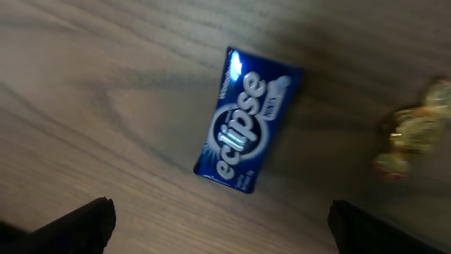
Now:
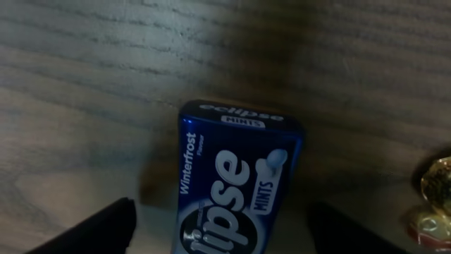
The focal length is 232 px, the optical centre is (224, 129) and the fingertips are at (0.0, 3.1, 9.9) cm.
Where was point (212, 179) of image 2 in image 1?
[240, 91]
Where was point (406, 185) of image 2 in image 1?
[372, 133]
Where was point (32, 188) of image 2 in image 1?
[117, 97]
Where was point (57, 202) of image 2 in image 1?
[130, 110]
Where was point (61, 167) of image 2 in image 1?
[139, 85]
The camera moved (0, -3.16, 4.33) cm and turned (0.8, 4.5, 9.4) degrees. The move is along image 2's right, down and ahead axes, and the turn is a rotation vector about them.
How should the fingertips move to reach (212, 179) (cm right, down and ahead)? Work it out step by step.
In image 1: (240, 91)
Lens distortion: small
With the camera's turn undone = (240, 91) rotated by (-0.8, -4.5, -9.4) degrees = (216, 94)
Parallax in y = 94 - 179 = -85 px
Pixels from centre = 94 - 129 = -35 px
Depth = (focal length * move down - pixels from centre * move ahead) / parallax = (232 * (-3.16) - (-35) * 4.33) / (-85) = (-733.12 - (-151.55)) / (-85) = -581.57 / (-85) = 6.8 cm
Right of the camera = (x - centre x) * depth / focal length = (212 - 224) * 6.8 / 232 = -0.4 cm
Down from the camera = (y - centre y) * depth / focal length = (179 - 129) * 6.8 / 232 = 1.5 cm
Offset = (right, down, depth) - fingertips = (-0.4, 1.5, 6.8) - (0.0, 3.1, 9.9) = (-0.4, -1.6, -3.1) cm
Between the fingers? no
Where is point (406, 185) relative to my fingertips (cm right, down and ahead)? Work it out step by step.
In image 1: (372, 133)
Lens distortion: small
With the camera's turn undone = (372, 133) rotated by (-0.8, -4.5, -9.4) degrees = (347, 114)
Parallax in y = 114 - 185 = -71 px
Pixels from centre = 114 - 129 = -15 px
Depth = (focal length * move down - pixels from centre * move ahead) / parallax = (232 * (-3.16) - (-15) * 4.33) / (-71) = (-733.12 - (-64.95)) / (-71) = -668.17 / (-71) = 9.4 cm
Right of the camera = (x - centre x) * depth / focal length = (406 - 224) * 9.4 / 232 = 7.4 cm
Down from the camera = (y - centre y) * depth / focal length = (185 - 129) * 9.4 / 232 = 2.3 cm
Offset = (right, down, depth) - fingertips = (7.4, 2.3, 9.4) - (0.0, 3.1, 9.9) = (7.4, -0.8, -0.5) cm
Between the fingers? no
